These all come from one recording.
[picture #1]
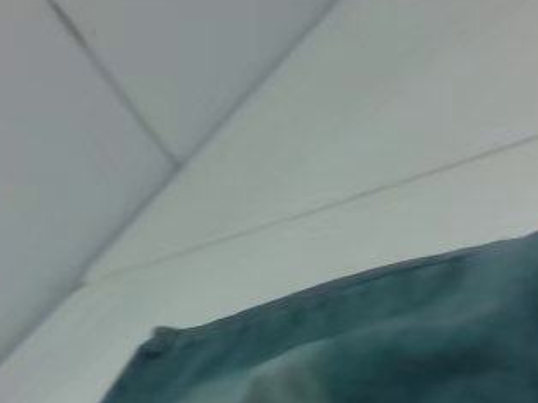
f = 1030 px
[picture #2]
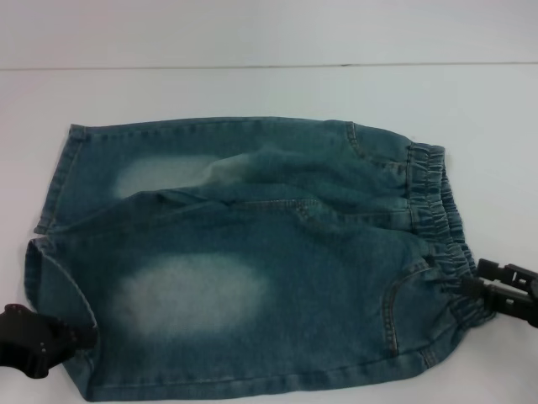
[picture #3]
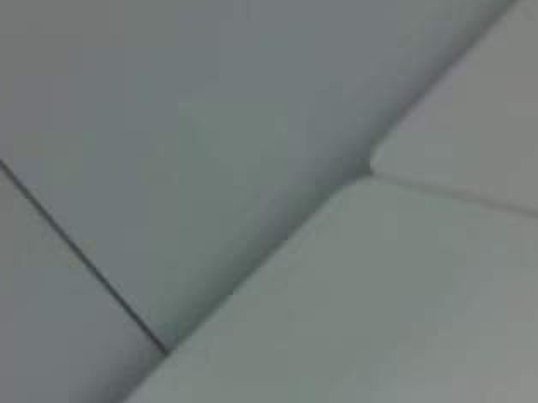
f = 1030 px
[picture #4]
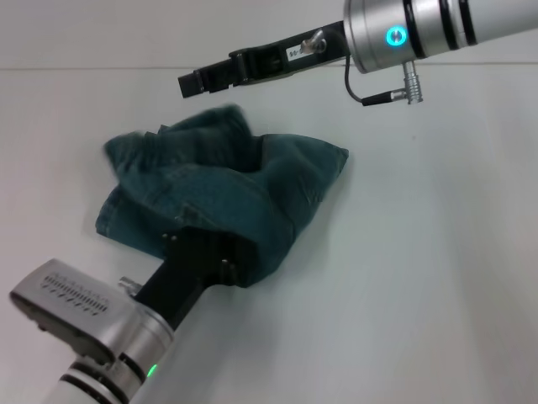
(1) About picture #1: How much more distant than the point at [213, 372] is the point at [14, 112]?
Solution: Estimated 41.3 cm.
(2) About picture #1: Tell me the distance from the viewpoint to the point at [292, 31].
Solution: 125.8 cm from the camera.
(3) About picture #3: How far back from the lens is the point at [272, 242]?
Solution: 76.8 cm from the camera.
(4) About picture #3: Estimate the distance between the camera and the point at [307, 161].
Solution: I'd say 76.5 cm.
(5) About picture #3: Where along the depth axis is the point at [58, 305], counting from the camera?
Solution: 69.3 cm.
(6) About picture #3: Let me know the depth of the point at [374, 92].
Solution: Close to 77.9 cm.
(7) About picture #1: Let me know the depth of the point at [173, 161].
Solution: That's 112.5 cm.
